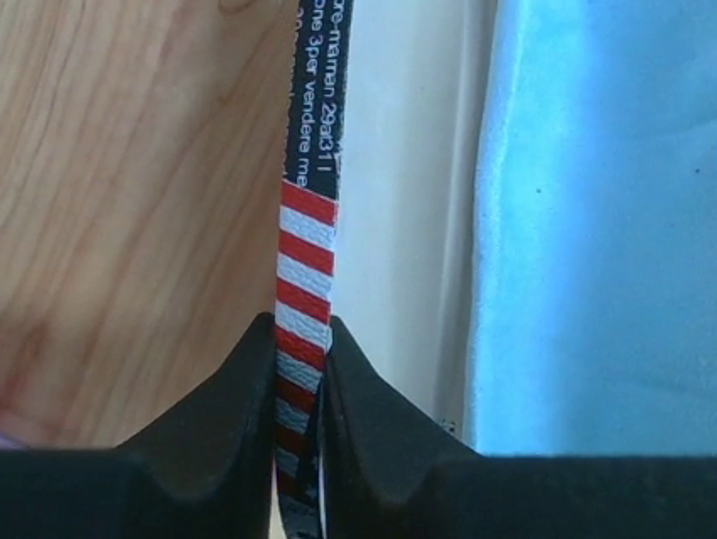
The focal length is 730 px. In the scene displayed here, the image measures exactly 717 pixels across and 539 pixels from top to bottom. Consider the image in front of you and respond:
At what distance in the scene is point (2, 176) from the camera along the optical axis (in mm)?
145

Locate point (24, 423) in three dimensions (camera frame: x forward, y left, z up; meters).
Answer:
(0.153, 0.072, -0.033)

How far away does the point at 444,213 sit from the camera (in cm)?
16.3

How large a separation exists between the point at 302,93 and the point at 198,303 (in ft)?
0.206

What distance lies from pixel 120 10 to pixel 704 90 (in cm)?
12.2

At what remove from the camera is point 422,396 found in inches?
6.23

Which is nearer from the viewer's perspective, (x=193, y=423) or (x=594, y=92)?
(x=193, y=423)

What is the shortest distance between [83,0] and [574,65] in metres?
0.107

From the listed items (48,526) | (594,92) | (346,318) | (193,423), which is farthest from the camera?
(594,92)

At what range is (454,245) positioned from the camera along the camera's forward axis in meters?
0.164

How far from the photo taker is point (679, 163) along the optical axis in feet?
0.500

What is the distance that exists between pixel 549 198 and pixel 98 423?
0.111m

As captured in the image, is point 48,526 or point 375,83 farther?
point 375,83

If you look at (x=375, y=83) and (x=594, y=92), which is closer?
(x=375, y=83)

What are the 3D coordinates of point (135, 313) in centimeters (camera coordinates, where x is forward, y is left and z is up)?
(15.9, 5.0, -1.0)

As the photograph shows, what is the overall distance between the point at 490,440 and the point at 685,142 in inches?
2.87

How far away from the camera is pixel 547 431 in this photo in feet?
0.506

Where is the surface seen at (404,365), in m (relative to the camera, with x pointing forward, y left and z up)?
(0.154, -0.009, -0.020)

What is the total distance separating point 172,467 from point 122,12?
0.368ft

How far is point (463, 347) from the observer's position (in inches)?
6.37

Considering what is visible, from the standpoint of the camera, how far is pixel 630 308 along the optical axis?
0.152 meters

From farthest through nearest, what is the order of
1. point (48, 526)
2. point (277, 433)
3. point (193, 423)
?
point (277, 433)
point (193, 423)
point (48, 526)

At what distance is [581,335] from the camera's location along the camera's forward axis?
156 mm
